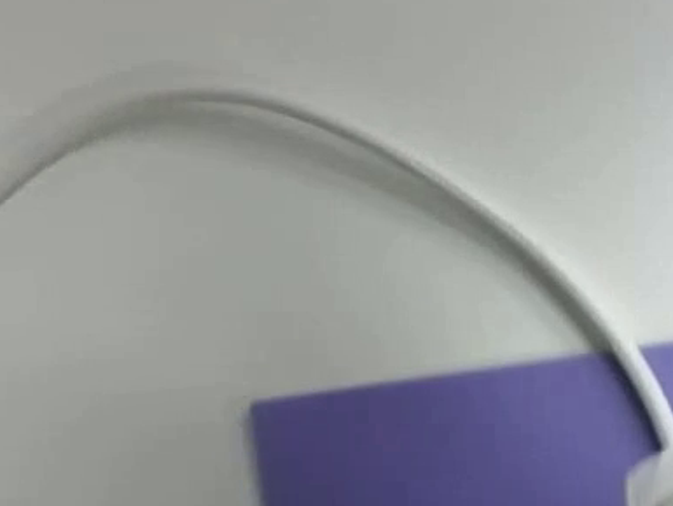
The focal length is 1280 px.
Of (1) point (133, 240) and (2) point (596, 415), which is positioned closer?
(2) point (596, 415)

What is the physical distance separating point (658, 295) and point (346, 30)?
0.373 ft

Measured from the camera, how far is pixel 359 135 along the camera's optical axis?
0.363m

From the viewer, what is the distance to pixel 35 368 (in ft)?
1.265

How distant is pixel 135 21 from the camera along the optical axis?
1.243 ft

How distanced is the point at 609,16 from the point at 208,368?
150 millimetres

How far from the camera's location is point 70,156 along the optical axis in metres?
0.383

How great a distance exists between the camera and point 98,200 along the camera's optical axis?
381 mm

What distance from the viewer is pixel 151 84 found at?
14.86 inches

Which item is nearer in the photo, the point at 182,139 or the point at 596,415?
the point at 596,415

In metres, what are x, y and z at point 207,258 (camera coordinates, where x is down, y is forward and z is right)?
(0.002, 0.375, -0.035)

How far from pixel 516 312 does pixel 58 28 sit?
15.1 centimetres

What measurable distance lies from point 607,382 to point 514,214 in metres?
0.054

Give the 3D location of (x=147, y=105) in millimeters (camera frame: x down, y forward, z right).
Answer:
(-41, 378, -51)

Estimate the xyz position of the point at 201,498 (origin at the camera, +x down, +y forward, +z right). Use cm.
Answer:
(7.0, 37.6, -3.8)

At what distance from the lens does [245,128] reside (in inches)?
14.66

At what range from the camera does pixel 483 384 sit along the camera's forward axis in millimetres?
359

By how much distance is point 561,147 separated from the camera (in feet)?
1.163

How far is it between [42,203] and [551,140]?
5.71 inches

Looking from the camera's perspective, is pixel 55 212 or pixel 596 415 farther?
pixel 55 212

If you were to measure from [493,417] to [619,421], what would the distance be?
0.117 ft
